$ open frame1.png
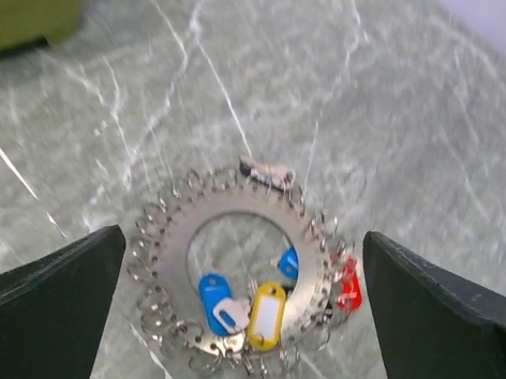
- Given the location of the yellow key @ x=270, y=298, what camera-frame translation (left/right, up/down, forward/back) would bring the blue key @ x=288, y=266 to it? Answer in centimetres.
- 1.5 cm left / 1.8 cm down / 2.7 cm back
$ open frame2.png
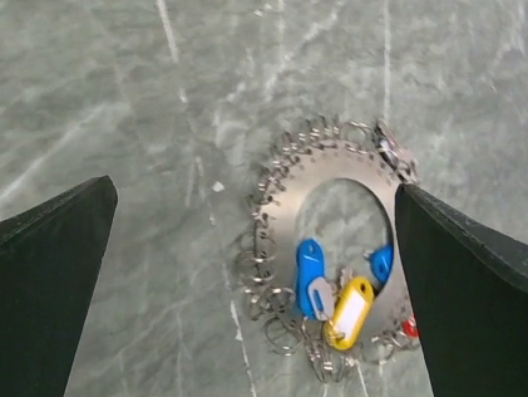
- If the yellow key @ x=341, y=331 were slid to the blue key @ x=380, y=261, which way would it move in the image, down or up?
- up
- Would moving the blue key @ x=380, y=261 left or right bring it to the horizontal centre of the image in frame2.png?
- left
